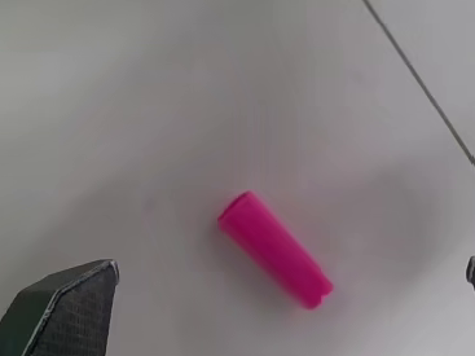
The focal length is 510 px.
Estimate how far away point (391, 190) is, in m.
0.153
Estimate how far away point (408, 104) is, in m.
0.159
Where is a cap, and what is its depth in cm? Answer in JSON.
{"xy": [276, 249], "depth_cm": 13.1}
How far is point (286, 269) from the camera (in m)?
0.132
